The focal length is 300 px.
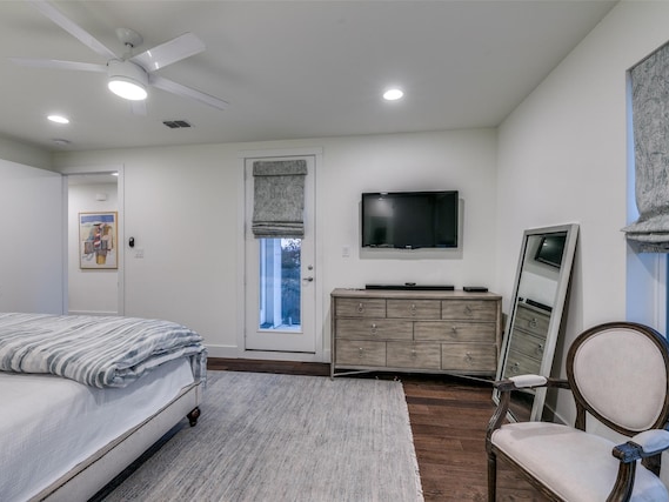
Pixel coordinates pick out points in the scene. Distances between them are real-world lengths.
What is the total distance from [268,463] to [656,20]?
2992mm

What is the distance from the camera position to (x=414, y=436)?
6.99 feet

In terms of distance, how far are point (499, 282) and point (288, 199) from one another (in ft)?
8.04

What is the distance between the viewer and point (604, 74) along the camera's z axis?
1.69 meters

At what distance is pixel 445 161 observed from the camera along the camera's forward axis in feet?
10.9

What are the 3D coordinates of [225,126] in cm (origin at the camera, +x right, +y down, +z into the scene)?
(-113, -129, 314)

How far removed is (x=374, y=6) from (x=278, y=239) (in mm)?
2474

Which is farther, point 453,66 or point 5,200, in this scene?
point 5,200

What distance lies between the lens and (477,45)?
191 cm

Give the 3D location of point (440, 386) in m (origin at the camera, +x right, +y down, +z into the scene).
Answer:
(1.01, 1.29, 2.92)

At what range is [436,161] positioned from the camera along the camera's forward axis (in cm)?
333

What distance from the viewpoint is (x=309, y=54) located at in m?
1.99

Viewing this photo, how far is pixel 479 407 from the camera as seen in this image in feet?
8.31

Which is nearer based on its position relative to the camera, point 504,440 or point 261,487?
point 504,440

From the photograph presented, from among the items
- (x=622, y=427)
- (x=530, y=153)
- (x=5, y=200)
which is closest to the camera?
(x=622, y=427)

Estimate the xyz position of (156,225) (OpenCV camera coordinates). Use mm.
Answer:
(-2212, -320, 3775)

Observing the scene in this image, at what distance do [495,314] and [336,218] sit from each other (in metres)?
1.87

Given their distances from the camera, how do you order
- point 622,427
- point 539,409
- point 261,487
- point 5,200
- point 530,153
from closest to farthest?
point 622,427
point 261,487
point 539,409
point 530,153
point 5,200

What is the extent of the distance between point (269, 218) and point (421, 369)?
7.47 ft

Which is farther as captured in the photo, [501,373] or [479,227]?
[479,227]

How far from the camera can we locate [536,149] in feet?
7.97

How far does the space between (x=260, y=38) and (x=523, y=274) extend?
2576 mm

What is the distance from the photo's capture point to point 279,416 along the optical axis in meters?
2.36
